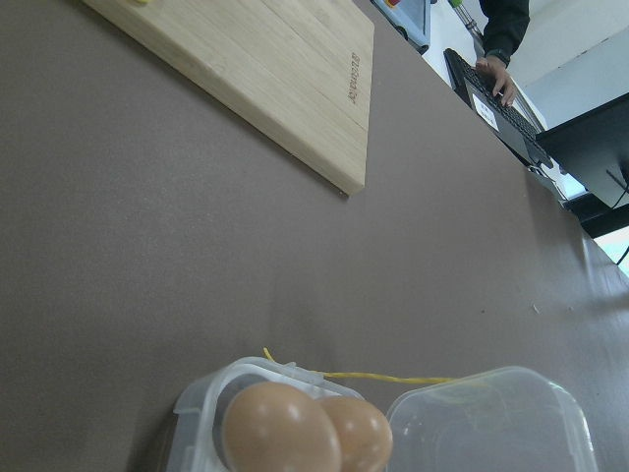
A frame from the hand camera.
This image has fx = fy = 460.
<question>I wonder if the surface at x=282, y=51 is further away from the camera than the surface at x=511, y=310. Reply YES or NO.</question>
<answer>NO</answer>
<question>Which is closer to the camera if you compare the surface at x=18, y=135 and the surface at x=503, y=263?</question>
<answer>The surface at x=18, y=135</answer>
<question>Between the surface at x=147, y=275 and the surface at x=282, y=51, what's the distance? Round it.</question>
<answer>8 inches</answer>
<question>In three-dimensional space, how far apart are the surface at x=519, y=382 and the surface at x=511, y=310? Round it.</question>
<answer>14 inches</answer>
